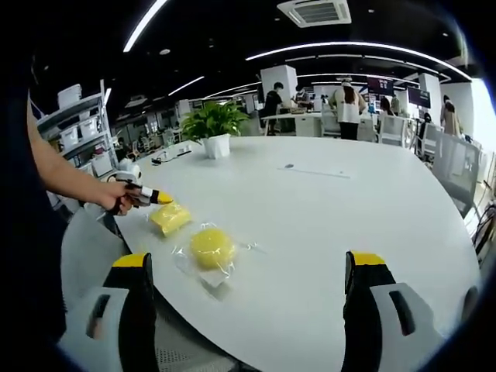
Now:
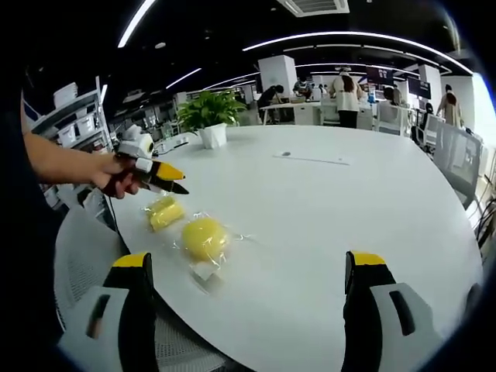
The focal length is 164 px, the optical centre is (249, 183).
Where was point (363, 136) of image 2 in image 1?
[364, 148]
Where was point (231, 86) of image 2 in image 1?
[232, 95]
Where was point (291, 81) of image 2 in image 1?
[293, 91]
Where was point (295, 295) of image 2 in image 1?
[300, 301]
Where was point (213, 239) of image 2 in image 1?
[221, 249]
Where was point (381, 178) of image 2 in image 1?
[381, 190]
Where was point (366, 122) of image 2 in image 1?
[366, 133]
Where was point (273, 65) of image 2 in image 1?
[275, 75]
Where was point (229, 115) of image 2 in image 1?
[233, 125]
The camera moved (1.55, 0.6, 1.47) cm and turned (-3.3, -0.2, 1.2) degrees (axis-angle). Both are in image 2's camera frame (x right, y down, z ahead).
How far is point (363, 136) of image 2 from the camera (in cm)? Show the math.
Match in image 1: (364, 148)
Lens distortion: too large to triangulate
Depth ≈ 75.1 cm
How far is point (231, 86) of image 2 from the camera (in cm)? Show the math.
Match in image 1: (232, 95)
Lens distortion: too large to triangulate
Depth ≈ 534.2 cm
